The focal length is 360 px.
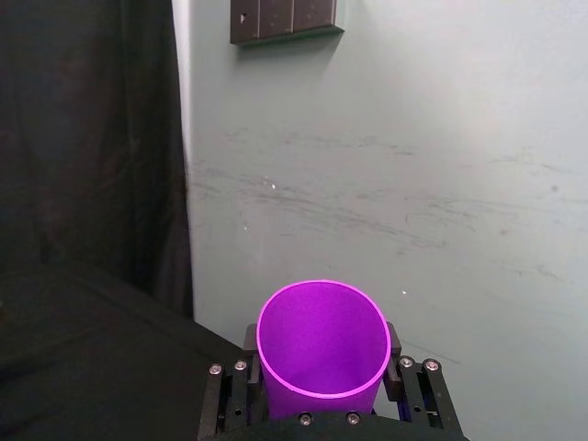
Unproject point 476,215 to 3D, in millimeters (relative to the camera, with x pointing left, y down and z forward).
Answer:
(-276, -9, 543)

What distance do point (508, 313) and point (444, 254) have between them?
0.407 ft

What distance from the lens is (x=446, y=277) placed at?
58.7 cm

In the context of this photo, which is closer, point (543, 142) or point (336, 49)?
point (543, 142)

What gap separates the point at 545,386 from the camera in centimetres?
51.7

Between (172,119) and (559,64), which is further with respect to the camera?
(172,119)

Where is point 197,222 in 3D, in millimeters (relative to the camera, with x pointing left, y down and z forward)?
(270, 4, 1015)

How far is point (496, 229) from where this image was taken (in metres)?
0.528

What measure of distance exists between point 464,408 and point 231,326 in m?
0.593

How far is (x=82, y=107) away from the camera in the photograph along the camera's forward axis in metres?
0.755

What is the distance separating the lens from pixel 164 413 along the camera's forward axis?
0.382 m

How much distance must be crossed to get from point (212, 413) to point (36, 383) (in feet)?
1.350

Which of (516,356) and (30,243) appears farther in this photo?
(30,243)

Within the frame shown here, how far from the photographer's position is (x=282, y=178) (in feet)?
2.578

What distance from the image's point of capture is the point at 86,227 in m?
0.816

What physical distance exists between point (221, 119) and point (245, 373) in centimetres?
82.5

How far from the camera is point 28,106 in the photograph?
0.692 meters

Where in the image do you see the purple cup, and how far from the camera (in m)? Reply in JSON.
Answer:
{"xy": [322, 355], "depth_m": 0.174}

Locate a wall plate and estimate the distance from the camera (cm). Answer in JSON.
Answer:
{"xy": [282, 19], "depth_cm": 66.9}
